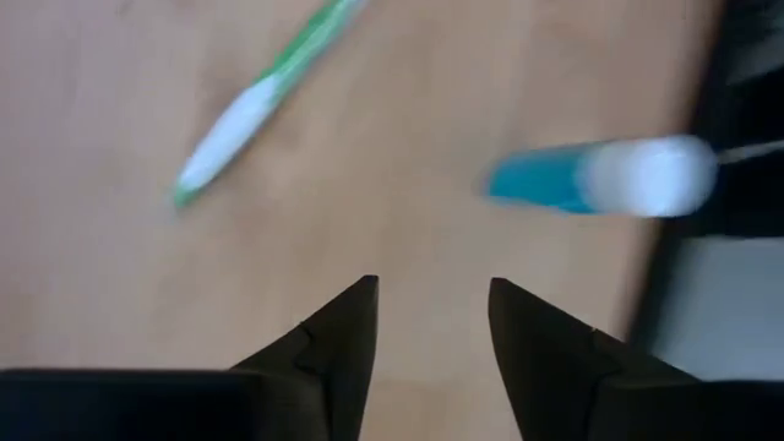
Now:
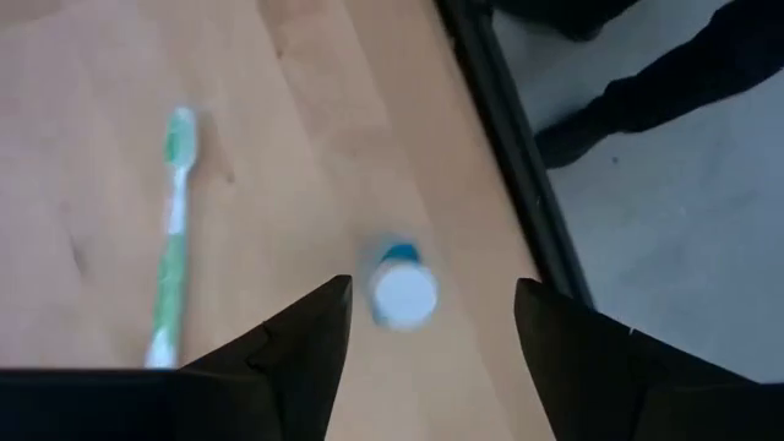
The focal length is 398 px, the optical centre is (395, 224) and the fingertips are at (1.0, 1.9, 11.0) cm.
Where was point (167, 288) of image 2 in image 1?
[303, 41]
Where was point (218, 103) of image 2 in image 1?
out of view
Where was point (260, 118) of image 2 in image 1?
out of view
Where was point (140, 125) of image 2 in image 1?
out of view
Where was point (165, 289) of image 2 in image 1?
[302, 41]
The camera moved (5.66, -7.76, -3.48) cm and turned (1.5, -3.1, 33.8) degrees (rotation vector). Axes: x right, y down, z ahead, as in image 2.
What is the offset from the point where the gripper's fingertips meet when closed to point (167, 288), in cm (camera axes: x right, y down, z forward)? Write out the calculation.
In image 1: (303, 41)
Lens distortion: small
Corrected for the turn = (303, 41) rotated by (-1.5, 3.1, -33.8) degrees = (244, 129)
Parallax in y = 129 - 288 = -159 px
Pixels from centre = 129 - 224 = -95 px
Depth = (focal length × move down - pixels from centre × move ahead) / parallax = (398 × (-7.76) - (-95) × (-3.48)) / (-159) = (-3088.48 - 330.6) / (-159) = -3419.08 / (-159) = 21.5 cm
Right of the camera ≈ -12.5 cm
Down from the camera ≈ 3.5 cm
Offset = (right, down, depth) - fingertips = (-12.5, 3.5, 21.5) - (1.0, 1.9, 11.0) = (-13.5, 1.6, 10.5) cm
Would closing now pinch that exact spot? no
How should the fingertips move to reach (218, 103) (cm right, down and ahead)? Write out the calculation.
In image 1: out of view, so can't triangulate
Depth by eye ≈ 21.8 cm
Right of the camera = (x - centre x) × depth / focal length = (218 - 395) × 21.8 / 398 = -9.7 cm
Down from the camera = (y - centre y) × depth / focal length = (103 - 224) × 21.8 / 398 = -6.6 cm
Offset = (right, down, depth) - fingertips = (-9.7, -6.6, 21.8) - (1.0, 1.9, 11.0) = (-10.7, -8.5, 10.8) cm
Would closing now pinch that exact spot? no
